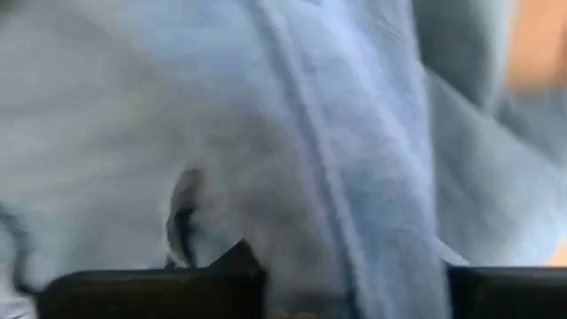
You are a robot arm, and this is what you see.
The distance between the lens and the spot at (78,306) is 1.4 inches.
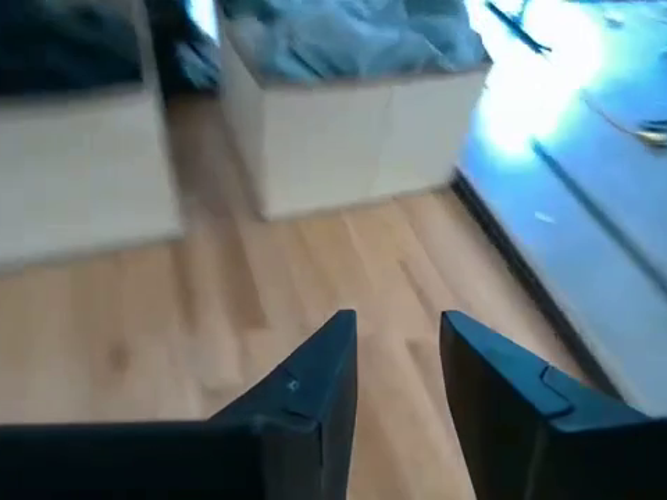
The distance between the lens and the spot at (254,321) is 20.0 inches.
